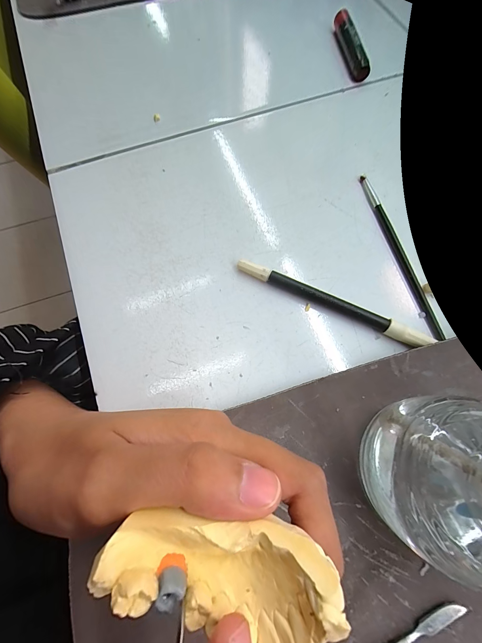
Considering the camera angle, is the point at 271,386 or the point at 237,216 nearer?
the point at 271,386

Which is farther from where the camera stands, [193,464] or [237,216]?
[237,216]

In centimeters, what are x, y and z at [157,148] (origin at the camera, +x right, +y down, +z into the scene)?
(-7.3, -15.2, 22.9)

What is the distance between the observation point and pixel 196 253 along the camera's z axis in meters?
0.194

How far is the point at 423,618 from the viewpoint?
12.3 cm

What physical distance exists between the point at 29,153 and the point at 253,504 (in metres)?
0.406

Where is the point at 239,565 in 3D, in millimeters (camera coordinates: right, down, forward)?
(-1, 74, 77)

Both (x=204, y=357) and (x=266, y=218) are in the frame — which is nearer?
(x=204, y=357)

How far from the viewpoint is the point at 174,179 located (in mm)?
218

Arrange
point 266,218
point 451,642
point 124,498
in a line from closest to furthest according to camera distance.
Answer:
point 124,498 → point 451,642 → point 266,218

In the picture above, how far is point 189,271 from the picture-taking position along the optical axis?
189 mm

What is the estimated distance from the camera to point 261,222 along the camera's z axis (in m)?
0.202

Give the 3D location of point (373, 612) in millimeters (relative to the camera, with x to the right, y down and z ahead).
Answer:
(66, 144, 125)

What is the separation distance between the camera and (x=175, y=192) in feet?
0.692

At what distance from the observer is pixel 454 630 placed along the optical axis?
0.122m

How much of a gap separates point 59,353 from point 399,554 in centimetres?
24.5

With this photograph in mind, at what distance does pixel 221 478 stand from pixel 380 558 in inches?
4.81

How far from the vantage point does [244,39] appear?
91.5 cm

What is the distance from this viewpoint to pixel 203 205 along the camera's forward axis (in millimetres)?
209

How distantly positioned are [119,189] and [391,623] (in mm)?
326

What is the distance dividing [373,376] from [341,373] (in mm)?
20

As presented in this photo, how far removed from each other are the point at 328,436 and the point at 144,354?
0.412ft

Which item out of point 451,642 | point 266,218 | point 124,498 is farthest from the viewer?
point 266,218
